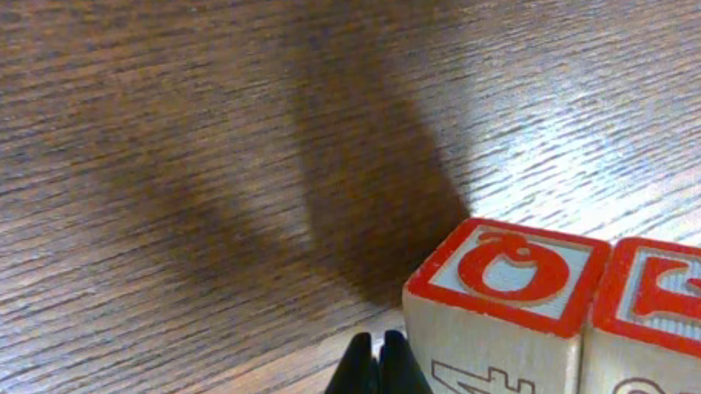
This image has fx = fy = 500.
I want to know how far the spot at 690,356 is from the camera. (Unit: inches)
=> 2.5 in.
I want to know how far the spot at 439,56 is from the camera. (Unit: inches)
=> 3.6 in.
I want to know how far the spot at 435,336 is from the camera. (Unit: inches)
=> 3.4 in.
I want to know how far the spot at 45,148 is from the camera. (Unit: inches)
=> 2.9 in.
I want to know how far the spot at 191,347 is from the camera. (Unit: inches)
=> 3.7 in.
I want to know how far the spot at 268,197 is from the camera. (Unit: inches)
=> 3.5 in.
